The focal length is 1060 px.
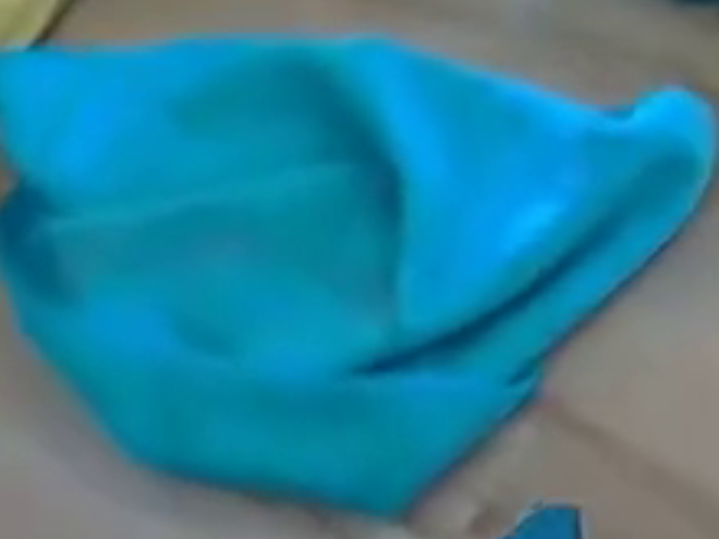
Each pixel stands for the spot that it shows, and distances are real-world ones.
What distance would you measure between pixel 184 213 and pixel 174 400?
0.203 ft

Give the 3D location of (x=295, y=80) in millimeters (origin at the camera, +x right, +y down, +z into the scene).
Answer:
(-18, -60, 362)

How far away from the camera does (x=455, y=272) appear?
0.305m

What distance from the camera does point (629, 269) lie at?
0.987 ft

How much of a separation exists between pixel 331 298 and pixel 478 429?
0.065 metres

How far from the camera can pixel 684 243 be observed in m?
0.305

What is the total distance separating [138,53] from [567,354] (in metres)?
0.197

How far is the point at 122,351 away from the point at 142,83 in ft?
0.328

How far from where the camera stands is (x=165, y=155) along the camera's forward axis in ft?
1.235

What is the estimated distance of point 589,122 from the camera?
0.302 m

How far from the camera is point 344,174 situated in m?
0.344

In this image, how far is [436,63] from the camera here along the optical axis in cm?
35.3

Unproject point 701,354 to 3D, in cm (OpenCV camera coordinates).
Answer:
(9.5, 2.3, 28.4)

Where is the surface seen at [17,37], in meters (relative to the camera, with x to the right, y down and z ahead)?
(-0.131, -0.091, 0.477)

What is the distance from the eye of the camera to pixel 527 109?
0.325 metres

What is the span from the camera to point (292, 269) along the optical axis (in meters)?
0.340

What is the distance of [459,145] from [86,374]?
13.5 centimetres
